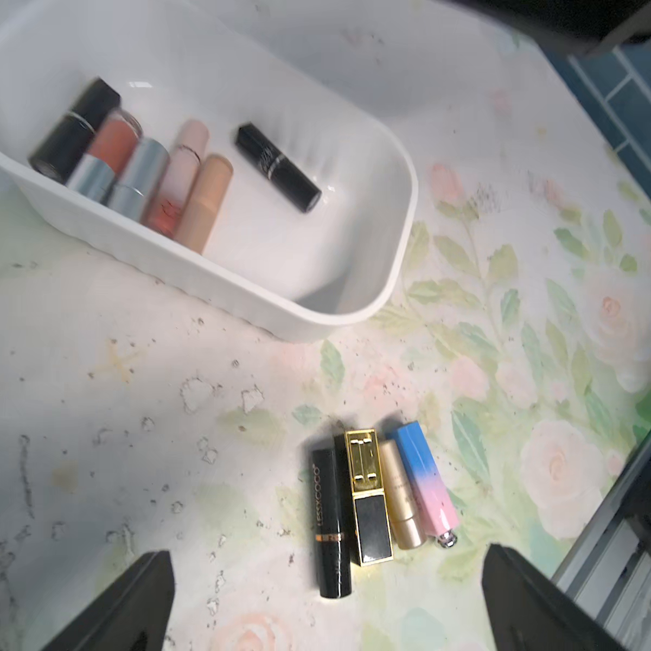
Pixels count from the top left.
Which direction of camera yaw, right or left, would bring the lipstick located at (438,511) closer to the middle of the image?

right

If you ran np.flipud on the photo, which side would the lipstick appear on, right or left?

right

